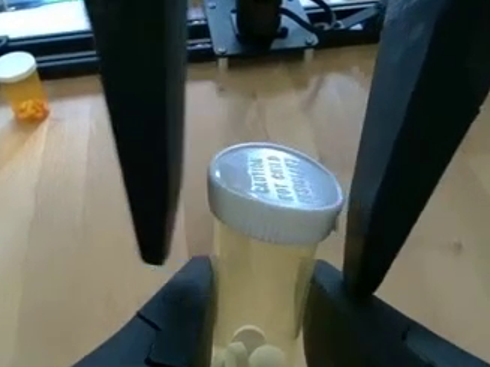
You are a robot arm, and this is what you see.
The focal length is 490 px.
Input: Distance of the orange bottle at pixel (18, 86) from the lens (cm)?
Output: ~51.0 centimeters
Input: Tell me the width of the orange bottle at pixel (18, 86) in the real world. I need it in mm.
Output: ~42 millimeters
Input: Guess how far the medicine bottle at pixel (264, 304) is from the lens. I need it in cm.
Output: ~9.5 centimeters
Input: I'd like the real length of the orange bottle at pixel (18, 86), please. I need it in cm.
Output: ~7.9 centimeters
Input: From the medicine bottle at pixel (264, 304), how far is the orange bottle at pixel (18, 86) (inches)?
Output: ~19.3 inches
